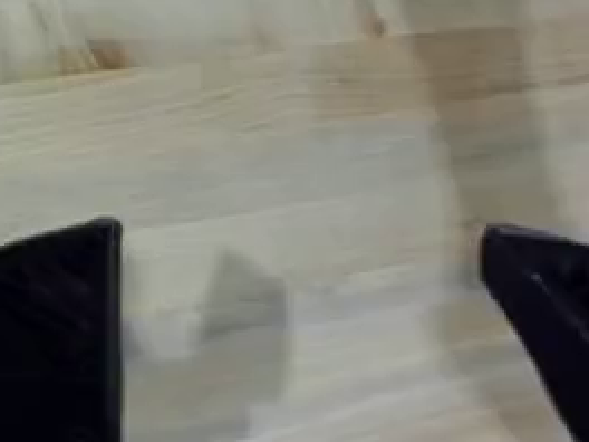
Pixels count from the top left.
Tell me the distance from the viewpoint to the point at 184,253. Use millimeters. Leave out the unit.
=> 456
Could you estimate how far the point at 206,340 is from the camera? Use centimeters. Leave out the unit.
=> 45.7
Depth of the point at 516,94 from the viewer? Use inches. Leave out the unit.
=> 21.8
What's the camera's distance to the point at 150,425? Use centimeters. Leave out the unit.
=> 44.0
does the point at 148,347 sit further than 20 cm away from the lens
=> Yes
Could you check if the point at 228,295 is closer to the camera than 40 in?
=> Yes
